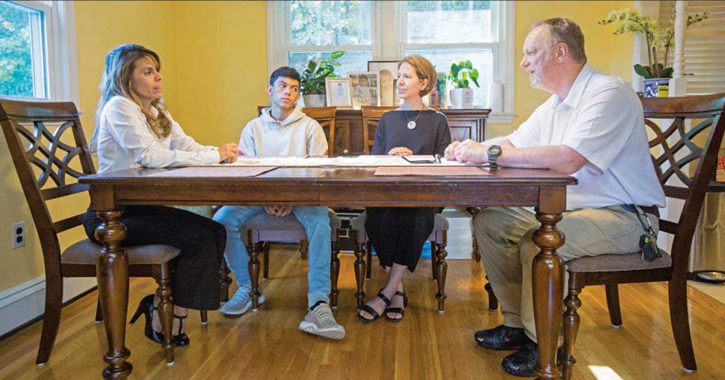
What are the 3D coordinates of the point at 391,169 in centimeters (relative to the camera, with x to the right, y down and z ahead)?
(10, -7, 181)

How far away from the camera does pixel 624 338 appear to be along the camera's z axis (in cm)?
217

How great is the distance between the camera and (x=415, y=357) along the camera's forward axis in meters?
2.01

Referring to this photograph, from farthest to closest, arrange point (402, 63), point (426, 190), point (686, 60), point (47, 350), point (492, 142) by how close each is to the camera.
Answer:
point (686, 60) > point (402, 63) > point (492, 142) > point (47, 350) > point (426, 190)

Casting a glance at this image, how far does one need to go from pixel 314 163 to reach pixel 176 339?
2.84 feet

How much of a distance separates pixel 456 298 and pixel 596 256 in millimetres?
1085

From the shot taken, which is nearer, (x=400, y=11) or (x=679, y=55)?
(x=679, y=55)

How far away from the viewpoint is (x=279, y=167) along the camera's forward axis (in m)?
1.98

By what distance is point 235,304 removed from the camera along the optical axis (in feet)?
8.14

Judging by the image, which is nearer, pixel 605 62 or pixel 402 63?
pixel 402 63

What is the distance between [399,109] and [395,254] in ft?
2.69

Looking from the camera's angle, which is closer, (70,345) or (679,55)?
(70,345)

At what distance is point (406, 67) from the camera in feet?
8.86

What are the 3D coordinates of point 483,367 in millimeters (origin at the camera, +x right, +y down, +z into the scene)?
(422, 617, 1919)

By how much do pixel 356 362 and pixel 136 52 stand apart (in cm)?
146

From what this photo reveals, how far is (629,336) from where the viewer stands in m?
2.18

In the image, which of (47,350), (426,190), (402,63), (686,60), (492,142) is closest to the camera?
(426,190)

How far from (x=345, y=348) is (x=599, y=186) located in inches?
42.7

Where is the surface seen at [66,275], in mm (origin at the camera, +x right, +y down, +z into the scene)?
(-1021, 295, 1899)

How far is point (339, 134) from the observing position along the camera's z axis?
3795 millimetres

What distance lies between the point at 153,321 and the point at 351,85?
7.73ft

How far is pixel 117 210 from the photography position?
1.71 meters

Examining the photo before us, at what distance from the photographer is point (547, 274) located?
1589mm
